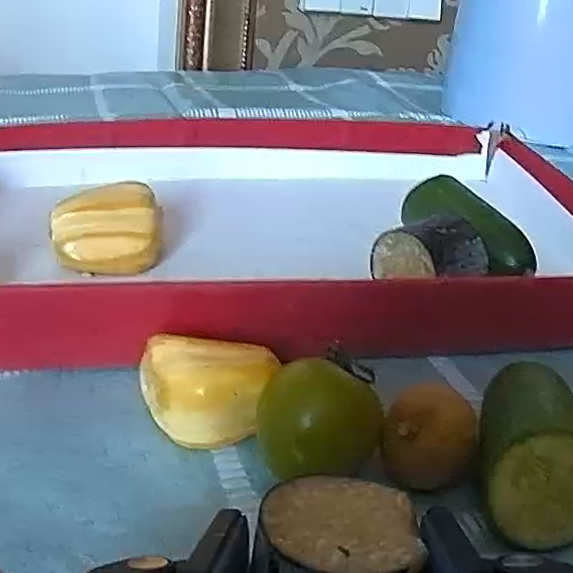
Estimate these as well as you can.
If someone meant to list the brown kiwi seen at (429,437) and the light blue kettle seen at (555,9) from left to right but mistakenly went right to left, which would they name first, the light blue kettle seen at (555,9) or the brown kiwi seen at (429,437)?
the light blue kettle

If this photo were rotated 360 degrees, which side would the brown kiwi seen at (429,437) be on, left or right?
right

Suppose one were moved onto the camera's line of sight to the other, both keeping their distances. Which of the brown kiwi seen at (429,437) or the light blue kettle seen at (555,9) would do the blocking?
the brown kiwi

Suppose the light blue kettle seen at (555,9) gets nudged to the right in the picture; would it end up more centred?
no

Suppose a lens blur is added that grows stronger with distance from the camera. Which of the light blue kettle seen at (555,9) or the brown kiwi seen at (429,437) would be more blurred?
the light blue kettle

